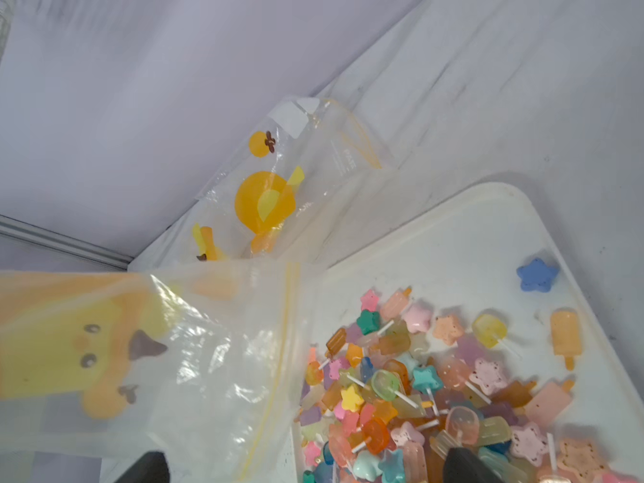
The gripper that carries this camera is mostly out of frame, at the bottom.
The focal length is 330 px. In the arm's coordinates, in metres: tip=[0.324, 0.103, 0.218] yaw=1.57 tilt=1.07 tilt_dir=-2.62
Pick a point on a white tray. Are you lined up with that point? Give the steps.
White tray: pixel (457, 254)
Where the gripper would land if it went straight down: (486, 447)
Gap right in the picture ~ 0.003 m
Gap up in the picture ~ 0.140 m
Picture right, in the arm's axes = (cos(yaw), sin(yaw)) = (cos(1.57), sin(1.57)) = (0.001, 1.000)
Picture up, in the arm's axes = (-sin(yaw), cos(yaw)) = (-1.000, 0.001)
Move = gap right * picture right + gap up * picture up = 0.003 * (0.001, 1.000) + 0.140 * (-1.000, 0.001) = (-0.140, 0.003) m
Goal = tip + move = (0.324, 0.103) + (-0.140, 0.003) = (0.184, 0.106) m
Distance to move = sqrt((-0.140)**2 + 0.003**2) = 0.140 m
Lined up (within 0.02 m)? 0.140 >= 0.02, so no
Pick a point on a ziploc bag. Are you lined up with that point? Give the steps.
Ziploc bag: pixel (254, 201)
Where the gripper would land if it went straight down: (486, 447)
Gap right in the picture ~ -0.212 m
Gap up in the picture ~ 0.266 m
Picture right, in the arm's axes = (cos(yaw), sin(yaw)) = (cos(1.57), sin(1.57)) = (0.001, 1.000)
Picture up, in the arm's axes = (-sin(yaw), cos(yaw)) = (-1.000, 0.001)
Move = gap right * picture right + gap up * picture up = -0.212 * (0.001, 1.000) + 0.266 * (-1.000, 0.001) = (-0.266, -0.212) m
Goal = tip + move = (0.324, 0.103) + (-0.266, -0.212) = (0.058, -0.109) m
Distance to move = sqrt((-0.266)**2 + (-0.212)**2) = 0.340 m
Lined up (within 0.02 m)? 0.340 >= 0.02, so no
